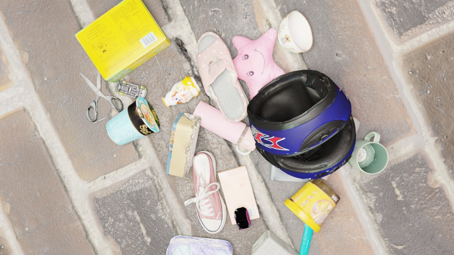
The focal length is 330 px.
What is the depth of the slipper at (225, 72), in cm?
88.5
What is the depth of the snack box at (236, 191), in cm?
94.5
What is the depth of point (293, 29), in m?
0.864
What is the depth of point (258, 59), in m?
0.870
